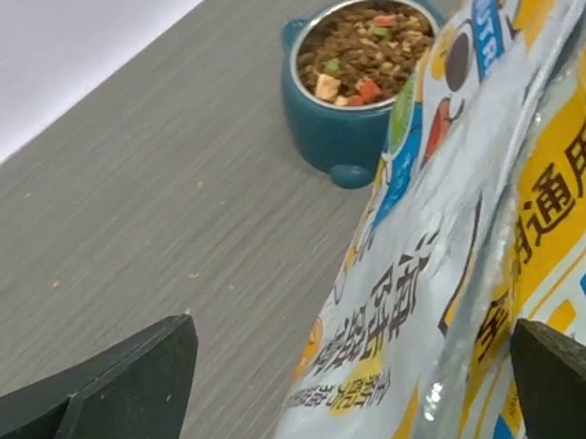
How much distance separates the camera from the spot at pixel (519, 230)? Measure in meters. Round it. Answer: 0.13
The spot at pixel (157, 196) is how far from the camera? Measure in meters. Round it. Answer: 0.54
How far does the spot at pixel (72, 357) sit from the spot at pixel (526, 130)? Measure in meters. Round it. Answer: 0.42
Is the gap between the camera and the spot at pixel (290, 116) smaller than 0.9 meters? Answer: yes
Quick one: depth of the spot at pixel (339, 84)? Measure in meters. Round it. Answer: 0.46
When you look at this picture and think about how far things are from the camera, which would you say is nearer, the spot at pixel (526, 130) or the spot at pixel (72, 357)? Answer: spot at pixel (526, 130)
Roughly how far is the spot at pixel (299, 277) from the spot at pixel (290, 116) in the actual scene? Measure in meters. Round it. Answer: 0.14
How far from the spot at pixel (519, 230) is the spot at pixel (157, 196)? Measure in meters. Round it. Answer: 0.44
